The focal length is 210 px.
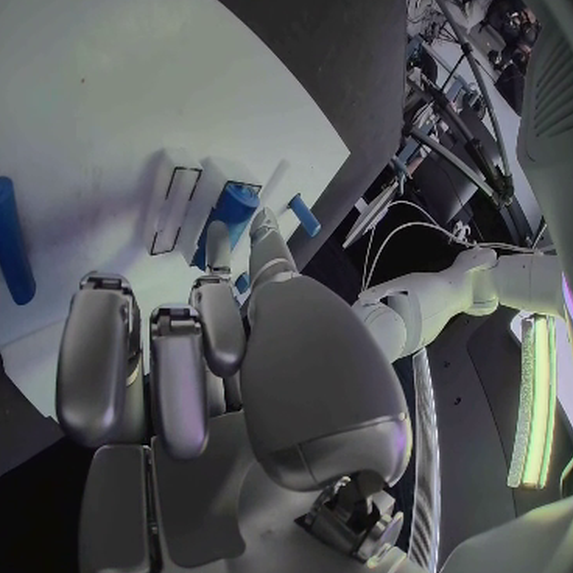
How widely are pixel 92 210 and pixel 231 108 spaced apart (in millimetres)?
88

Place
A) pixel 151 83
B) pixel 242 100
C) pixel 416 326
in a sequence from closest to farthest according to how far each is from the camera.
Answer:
pixel 151 83
pixel 242 100
pixel 416 326

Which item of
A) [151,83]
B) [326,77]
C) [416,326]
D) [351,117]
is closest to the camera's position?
[151,83]

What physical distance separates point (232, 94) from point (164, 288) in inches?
5.82

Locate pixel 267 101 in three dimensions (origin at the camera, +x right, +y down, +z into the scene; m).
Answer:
(-0.010, -0.097, 0.117)

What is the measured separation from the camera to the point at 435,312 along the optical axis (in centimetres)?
32.6

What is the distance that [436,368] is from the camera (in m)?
2.431

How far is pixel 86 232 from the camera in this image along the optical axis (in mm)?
75

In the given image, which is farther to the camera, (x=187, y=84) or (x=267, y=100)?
(x=267, y=100)

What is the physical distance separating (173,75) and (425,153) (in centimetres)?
164.4

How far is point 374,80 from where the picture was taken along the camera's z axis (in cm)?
19.1

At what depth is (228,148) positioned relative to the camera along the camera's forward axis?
122 millimetres

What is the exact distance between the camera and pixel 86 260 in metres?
0.084

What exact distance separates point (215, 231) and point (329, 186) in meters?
0.274

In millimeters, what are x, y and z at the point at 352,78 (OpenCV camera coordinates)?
(71, -163, 164)

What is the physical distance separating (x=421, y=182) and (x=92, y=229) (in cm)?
167.8

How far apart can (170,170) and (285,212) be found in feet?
0.590

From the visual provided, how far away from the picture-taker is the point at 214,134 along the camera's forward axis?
10.5 centimetres

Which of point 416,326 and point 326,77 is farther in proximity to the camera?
point 416,326

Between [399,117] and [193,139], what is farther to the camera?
[399,117]

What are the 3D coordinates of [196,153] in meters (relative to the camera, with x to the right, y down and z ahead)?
(-0.051, -0.063, 0.105)

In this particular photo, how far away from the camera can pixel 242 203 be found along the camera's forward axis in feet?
0.409

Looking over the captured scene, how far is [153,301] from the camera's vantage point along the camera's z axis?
0.172 metres
